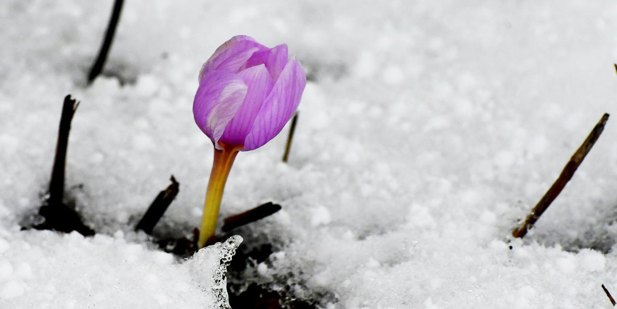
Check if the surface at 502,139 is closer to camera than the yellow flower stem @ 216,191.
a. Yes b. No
b
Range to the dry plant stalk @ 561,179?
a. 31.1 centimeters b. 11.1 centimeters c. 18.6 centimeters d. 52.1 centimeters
a
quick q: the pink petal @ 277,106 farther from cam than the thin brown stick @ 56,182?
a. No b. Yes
a
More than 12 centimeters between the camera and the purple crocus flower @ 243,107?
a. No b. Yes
b
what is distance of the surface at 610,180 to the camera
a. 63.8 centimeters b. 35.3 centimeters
b
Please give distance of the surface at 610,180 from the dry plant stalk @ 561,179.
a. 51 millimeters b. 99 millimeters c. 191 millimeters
a
